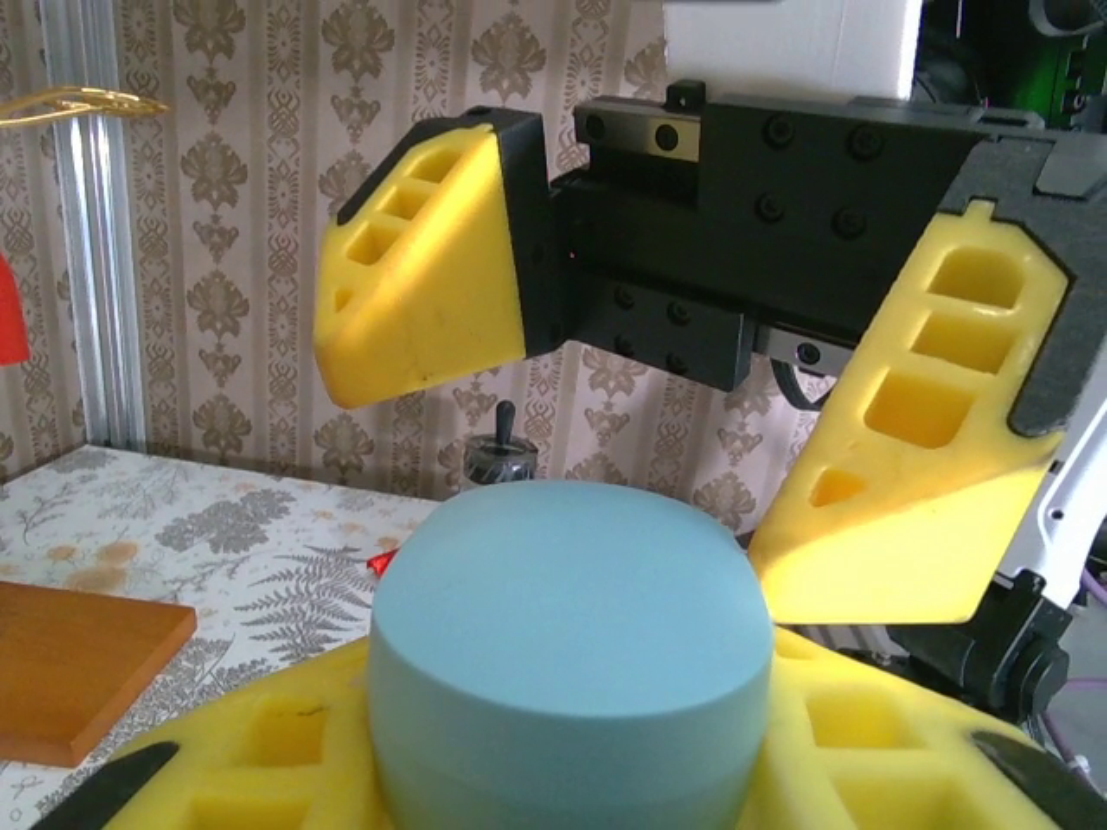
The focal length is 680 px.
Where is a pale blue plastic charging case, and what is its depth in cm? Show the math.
Position in the image: (571, 638)
Edges: (371, 655), (770, 655)
Apparent size = 770 - 371 = 399 px
Actual size: about 3.5 cm
Distance = focal length * actual size / apparent size = 680 * 3.5 / 399 = 6.0 cm
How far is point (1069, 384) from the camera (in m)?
0.078
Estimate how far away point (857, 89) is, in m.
0.131
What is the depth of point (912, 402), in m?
0.086
